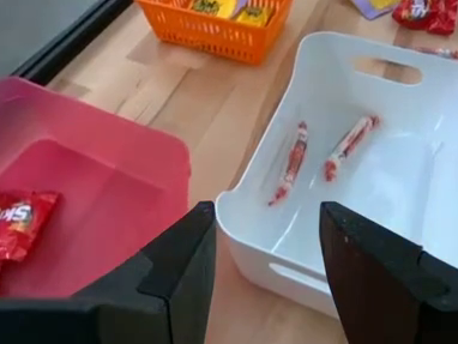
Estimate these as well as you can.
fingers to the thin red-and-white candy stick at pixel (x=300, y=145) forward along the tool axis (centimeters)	21.3
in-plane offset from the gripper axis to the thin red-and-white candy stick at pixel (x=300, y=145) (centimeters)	right: 4.5; down: 5.3
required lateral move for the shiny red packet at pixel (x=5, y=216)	left
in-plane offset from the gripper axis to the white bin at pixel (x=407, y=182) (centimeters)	right: 13.1; down: 7.8
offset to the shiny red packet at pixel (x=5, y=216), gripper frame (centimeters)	left: 18.4; down: 9.2; forward: 16.1
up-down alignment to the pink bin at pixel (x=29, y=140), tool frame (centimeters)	down: 5.7
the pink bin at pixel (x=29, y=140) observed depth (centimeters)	35.2
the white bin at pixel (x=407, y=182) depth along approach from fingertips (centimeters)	19.1
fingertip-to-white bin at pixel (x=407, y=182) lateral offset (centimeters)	right: 13.1
